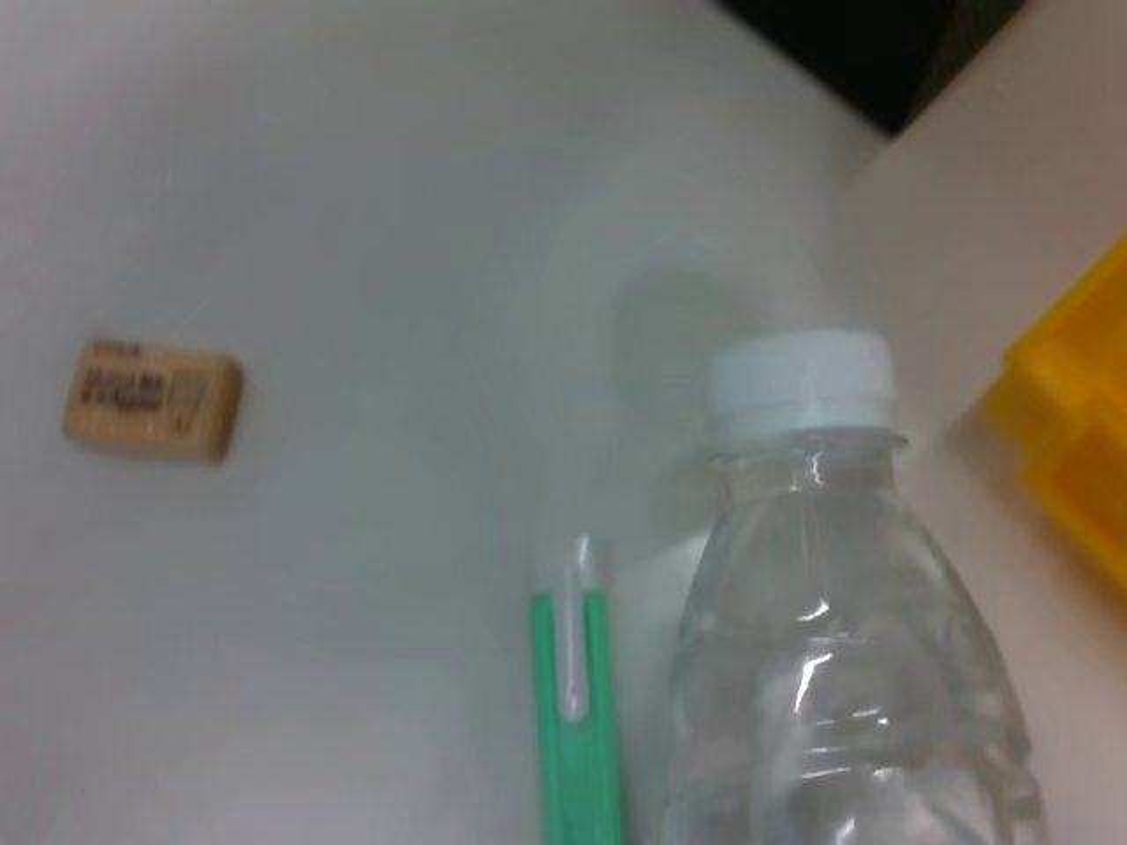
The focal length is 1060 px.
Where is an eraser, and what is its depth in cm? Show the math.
Location: (152, 400)
Opposite edges: (145, 455), (160, 347)
Size in pixels = sqrt((160 - 145)^2 + (455 - 347)^2) = 109 px
Physical size: about 2.3 cm
Distance from the camera = focal length * physical size / size in pixels = 1060 * 2.3 / 109 = 22.4 cm
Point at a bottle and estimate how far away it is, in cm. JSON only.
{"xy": [846, 705], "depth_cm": 17.9}
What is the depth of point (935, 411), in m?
0.23
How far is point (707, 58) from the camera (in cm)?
25.6
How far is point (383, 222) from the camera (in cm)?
24.9
